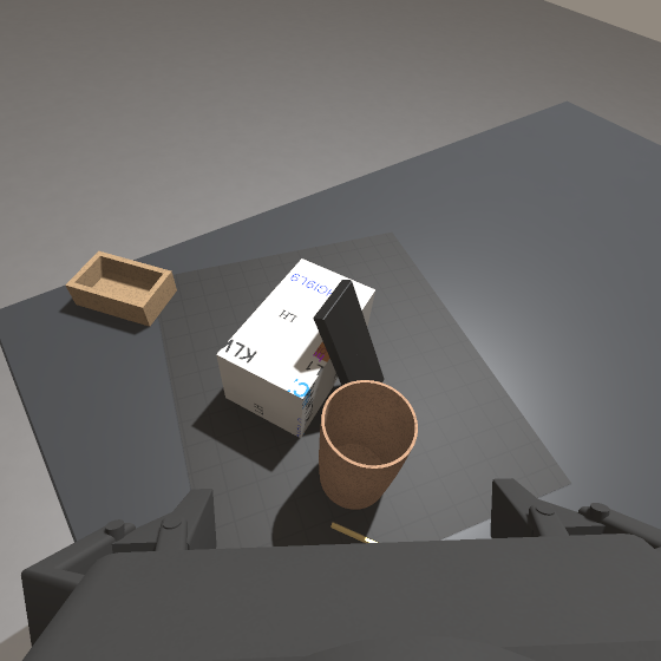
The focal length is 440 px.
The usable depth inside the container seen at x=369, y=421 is 3.2 in.
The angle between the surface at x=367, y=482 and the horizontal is 89 degrees.
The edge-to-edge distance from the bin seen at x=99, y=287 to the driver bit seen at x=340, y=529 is 9.1 in.
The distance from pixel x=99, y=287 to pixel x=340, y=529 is 12.0 in.
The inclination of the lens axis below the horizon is 51 degrees.
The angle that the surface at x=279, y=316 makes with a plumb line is 90 degrees.
